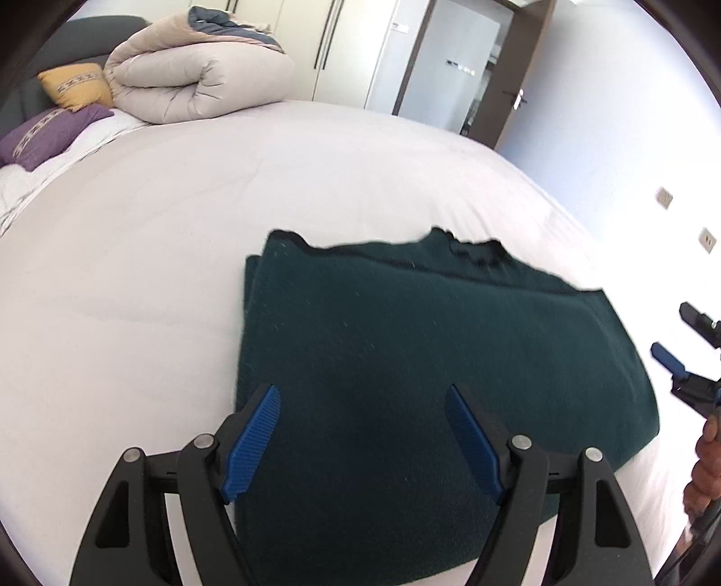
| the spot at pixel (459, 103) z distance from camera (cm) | 208.4 |
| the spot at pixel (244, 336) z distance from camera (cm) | 13.1 |
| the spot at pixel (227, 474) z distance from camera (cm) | 5.9 |
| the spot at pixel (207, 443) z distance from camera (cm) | 6.6 |
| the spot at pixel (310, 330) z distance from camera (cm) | 14.4 |
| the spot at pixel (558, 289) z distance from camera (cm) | 24.7 |
